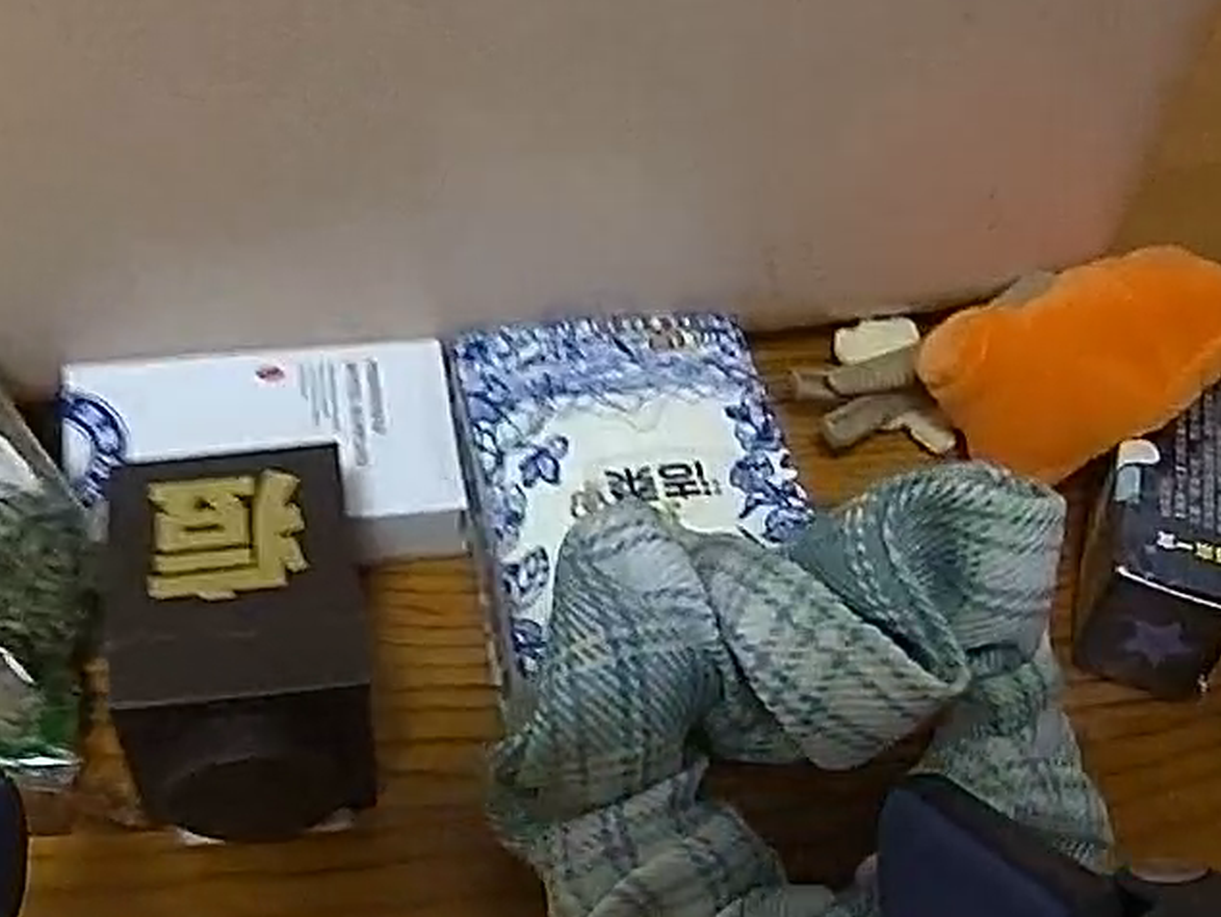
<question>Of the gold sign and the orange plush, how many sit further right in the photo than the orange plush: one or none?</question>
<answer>None.</answer>
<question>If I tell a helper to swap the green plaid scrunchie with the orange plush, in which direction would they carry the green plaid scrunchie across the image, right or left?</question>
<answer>Right.</answer>
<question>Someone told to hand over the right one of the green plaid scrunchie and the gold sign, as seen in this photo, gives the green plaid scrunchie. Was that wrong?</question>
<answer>No.</answer>
